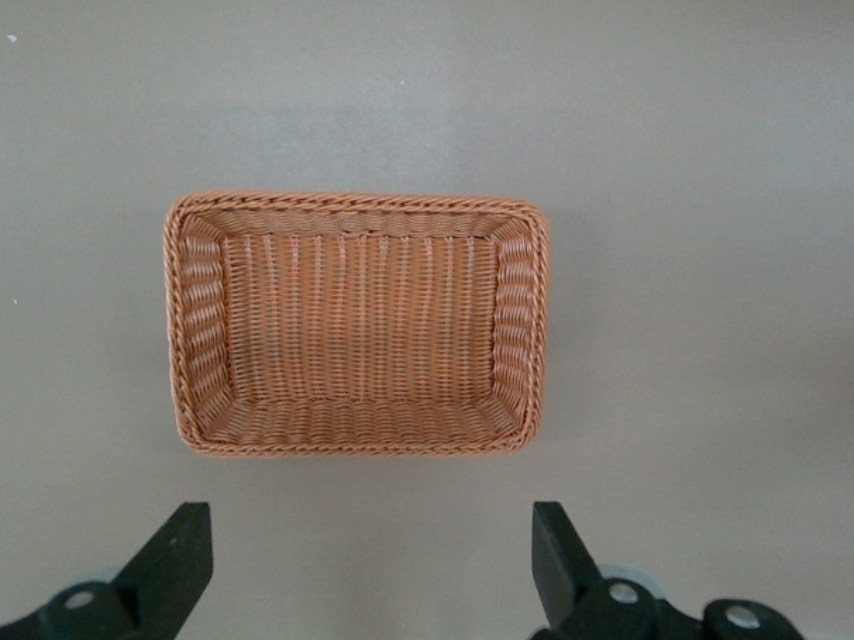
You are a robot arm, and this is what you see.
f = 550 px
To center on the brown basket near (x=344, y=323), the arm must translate left.
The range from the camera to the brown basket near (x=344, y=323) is 55.4 cm.
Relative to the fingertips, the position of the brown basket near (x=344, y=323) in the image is higher.
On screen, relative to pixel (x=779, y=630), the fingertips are higher.
